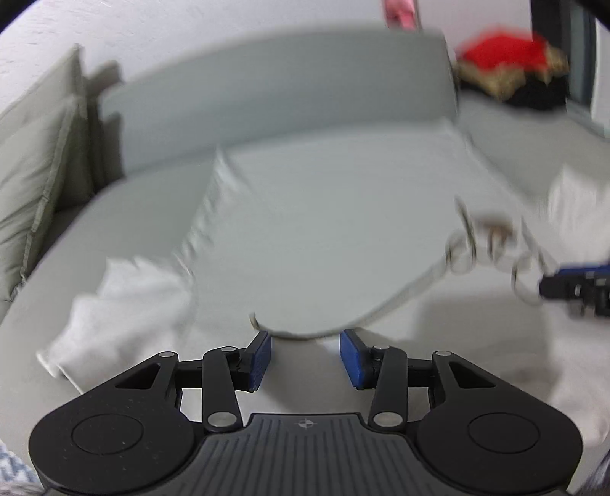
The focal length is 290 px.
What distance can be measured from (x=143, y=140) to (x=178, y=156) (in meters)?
0.109

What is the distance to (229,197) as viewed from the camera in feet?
1.147

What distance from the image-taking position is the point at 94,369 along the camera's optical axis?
167 mm

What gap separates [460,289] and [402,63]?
0.503m

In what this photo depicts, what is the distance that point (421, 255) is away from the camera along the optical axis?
21.9 centimetres

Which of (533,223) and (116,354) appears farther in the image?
(533,223)

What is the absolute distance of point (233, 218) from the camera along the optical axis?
0.308 metres

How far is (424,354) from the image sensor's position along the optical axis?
147 mm

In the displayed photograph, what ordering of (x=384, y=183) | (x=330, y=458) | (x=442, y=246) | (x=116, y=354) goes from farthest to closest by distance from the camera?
(x=384, y=183)
(x=442, y=246)
(x=116, y=354)
(x=330, y=458)

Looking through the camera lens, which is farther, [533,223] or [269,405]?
[533,223]

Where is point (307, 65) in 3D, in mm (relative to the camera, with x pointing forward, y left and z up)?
(453, 2, 402)

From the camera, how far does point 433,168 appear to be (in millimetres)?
345

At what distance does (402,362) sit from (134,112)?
28.49 inches

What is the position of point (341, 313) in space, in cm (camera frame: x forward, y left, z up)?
(18.4, -2.2, -2.9)

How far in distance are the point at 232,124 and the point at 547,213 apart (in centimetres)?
56.4

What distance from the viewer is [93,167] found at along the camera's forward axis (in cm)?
54.2

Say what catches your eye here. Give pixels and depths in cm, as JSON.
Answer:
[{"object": "pale white T-shirt", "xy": [324, 228], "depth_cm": 26.9}, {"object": "sofa backrest", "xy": [266, 88], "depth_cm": 47.6}]

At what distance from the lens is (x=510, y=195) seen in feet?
0.933
